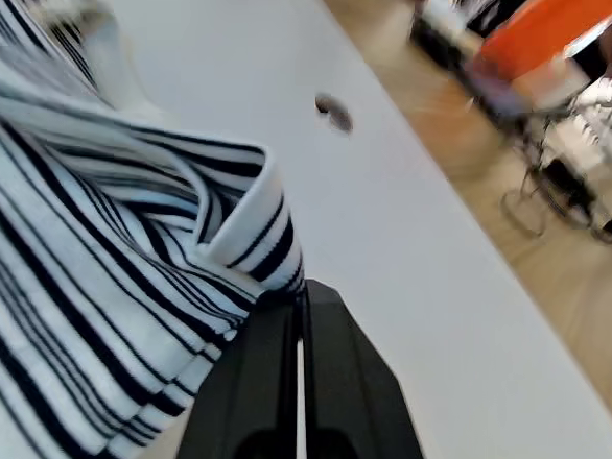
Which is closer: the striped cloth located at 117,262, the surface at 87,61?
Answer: the striped cloth located at 117,262
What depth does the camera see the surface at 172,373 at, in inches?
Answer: 4.4 inches
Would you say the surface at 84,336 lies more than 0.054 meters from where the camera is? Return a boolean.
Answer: true
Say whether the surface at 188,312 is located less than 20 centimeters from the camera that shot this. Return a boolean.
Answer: true
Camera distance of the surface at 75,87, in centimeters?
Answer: 17.5 centimeters
